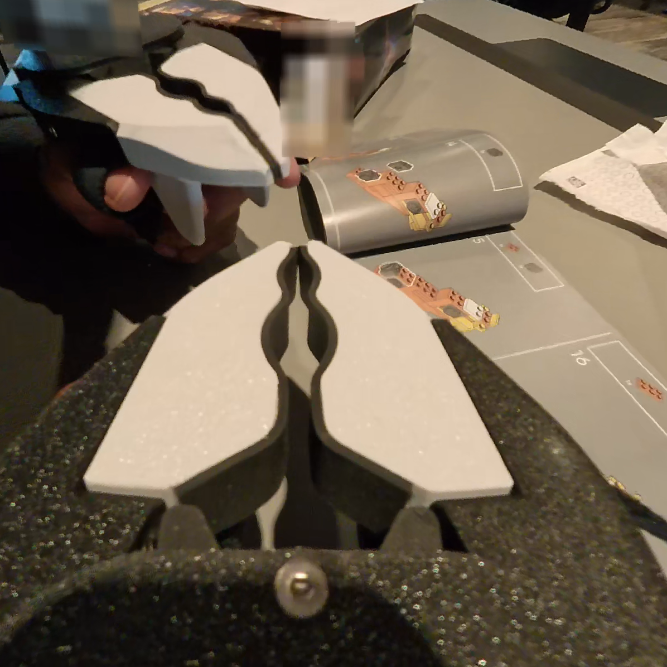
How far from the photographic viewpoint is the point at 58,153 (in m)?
0.203

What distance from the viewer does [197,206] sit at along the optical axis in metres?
0.163

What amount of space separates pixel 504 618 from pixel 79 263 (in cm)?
28.6

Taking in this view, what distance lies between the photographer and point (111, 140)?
0.143m

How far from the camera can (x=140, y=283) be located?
10.00 inches

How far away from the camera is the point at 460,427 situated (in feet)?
0.254

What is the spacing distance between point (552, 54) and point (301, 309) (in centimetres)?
53.5

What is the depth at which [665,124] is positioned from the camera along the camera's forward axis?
379mm

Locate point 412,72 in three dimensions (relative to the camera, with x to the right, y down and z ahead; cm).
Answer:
(8.8, -30.8, 49.4)

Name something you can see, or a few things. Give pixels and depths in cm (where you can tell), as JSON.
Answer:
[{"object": "grey instruction booklet", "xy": [535, 328], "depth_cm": 23.7}, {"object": "dark set box", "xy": [320, 33]}, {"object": "roll", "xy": [414, 192], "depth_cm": 25.7}]

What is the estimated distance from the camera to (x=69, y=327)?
0.231 metres

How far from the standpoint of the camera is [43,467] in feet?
0.214

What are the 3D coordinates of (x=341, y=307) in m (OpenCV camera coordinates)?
(0.001, -0.007, 0.100)
